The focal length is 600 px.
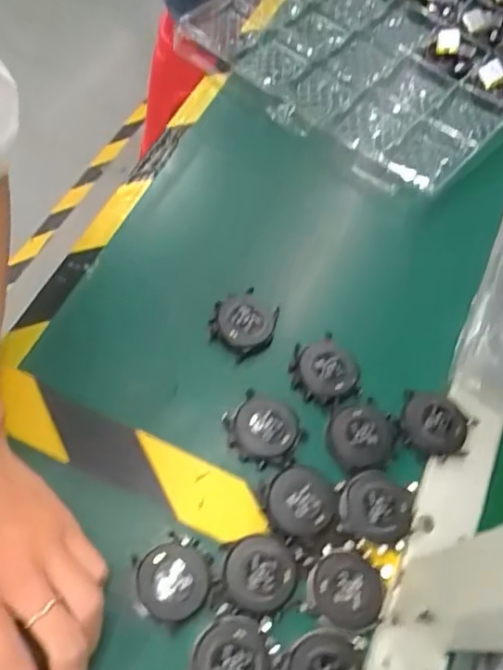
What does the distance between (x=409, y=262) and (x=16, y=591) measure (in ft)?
1.44

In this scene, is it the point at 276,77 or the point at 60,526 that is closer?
the point at 60,526

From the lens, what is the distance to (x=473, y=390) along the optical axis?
0.42m

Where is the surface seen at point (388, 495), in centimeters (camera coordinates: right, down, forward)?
(8.7, 10.1, 38.2)

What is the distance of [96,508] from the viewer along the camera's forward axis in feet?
1.20

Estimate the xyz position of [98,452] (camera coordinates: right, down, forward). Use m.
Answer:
(-0.100, 0.077, 0.391)

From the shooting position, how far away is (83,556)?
12.68 inches

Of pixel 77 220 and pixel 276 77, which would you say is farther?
pixel 77 220

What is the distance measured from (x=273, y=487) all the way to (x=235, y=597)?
6.7 cm

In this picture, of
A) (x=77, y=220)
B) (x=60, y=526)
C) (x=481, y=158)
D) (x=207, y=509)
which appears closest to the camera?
(x=60, y=526)

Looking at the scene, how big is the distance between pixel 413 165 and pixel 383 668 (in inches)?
16.28

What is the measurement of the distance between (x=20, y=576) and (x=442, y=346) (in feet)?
1.55

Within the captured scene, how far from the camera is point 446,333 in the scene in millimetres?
622

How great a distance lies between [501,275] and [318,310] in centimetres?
26.5

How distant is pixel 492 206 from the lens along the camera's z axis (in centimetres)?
52.3

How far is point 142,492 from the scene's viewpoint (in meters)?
0.38

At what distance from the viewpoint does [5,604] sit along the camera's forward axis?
0.29 m

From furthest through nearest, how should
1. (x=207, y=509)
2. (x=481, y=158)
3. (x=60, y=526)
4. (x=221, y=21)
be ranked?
(x=221, y=21), (x=481, y=158), (x=207, y=509), (x=60, y=526)

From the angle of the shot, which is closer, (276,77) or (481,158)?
(481,158)

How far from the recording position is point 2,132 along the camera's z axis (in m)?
0.41

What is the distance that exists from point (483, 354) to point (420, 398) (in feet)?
0.17

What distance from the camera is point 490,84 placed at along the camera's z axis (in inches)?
23.62

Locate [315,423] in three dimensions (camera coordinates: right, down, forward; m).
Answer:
(0.045, 0.061, 0.416)
